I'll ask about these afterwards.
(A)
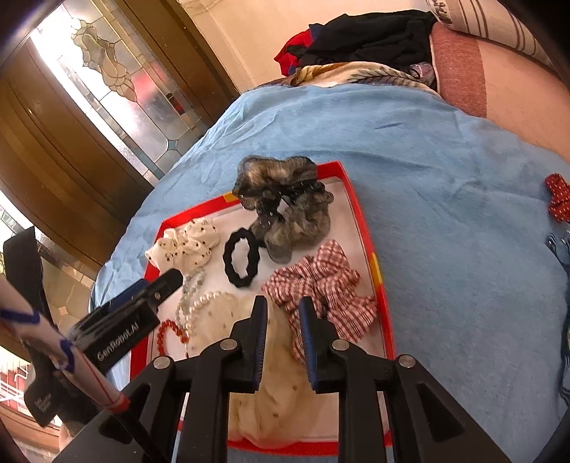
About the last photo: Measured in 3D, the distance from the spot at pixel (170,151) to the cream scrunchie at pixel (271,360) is 0.90 metres.
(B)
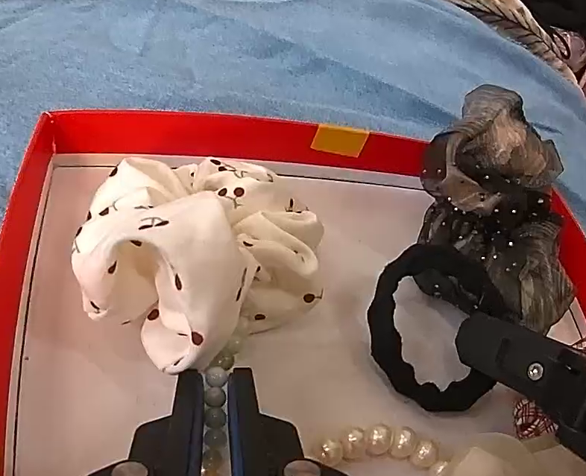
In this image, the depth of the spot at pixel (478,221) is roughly 0.18 metres.
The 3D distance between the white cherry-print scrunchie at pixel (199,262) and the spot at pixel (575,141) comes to 0.40 metres.
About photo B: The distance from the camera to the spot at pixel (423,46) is 0.36 metres.
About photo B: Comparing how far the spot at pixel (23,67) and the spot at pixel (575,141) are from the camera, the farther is the spot at pixel (575,141).
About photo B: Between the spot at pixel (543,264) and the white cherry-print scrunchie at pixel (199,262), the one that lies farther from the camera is the spot at pixel (543,264).
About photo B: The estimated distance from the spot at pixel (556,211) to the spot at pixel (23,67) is 0.32 metres.
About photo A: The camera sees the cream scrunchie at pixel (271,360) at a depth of 0.13 metres.
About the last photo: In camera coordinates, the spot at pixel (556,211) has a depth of 0.23 metres.
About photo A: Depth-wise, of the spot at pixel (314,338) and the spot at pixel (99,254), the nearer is the spot at pixel (314,338).
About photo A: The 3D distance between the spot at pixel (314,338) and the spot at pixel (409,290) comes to 0.12 metres.
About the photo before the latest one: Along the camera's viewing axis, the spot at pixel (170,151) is 0.76 metres out.
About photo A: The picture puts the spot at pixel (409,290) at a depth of 0.16 metres.
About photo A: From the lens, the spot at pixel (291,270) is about 0.17 metres away.
